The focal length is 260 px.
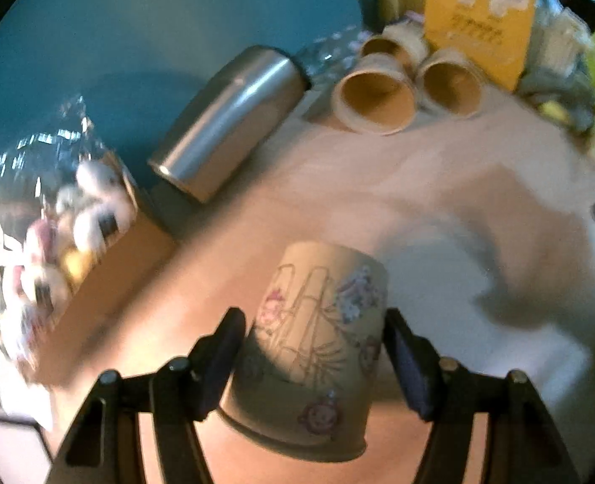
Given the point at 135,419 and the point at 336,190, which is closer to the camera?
the point at 135,419

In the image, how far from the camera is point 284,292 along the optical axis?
100 mm

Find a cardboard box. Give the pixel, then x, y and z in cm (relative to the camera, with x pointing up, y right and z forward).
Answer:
[103, 280], at (-2.9, -16.0, 16.6)

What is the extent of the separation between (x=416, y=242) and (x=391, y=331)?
99mm

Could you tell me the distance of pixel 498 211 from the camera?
17.0 cm

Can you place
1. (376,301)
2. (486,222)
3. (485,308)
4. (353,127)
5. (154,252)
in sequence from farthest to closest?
(353,127) > (154,252) > (486,222) > (485,308) > (376,301)

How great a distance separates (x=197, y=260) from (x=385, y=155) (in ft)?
0.618

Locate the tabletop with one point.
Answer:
(460, 212)

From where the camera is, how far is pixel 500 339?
0.430ft

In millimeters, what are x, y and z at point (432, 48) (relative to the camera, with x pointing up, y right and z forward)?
(290, 193, 263)

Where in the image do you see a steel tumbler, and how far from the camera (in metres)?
(229, 120), 0.191 metres

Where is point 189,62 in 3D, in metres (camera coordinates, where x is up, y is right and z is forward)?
(0.188, -0.115, 0.205)

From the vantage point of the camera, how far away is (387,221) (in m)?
0.187

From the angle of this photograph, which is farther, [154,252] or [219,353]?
[154,252]

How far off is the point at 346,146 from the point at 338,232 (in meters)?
0.091

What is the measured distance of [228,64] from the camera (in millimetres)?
196

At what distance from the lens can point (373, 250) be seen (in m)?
0.180

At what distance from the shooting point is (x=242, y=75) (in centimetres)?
18.9

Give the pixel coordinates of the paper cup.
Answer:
(313, 347)

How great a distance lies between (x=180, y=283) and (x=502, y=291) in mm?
257

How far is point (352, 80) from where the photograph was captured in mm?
201
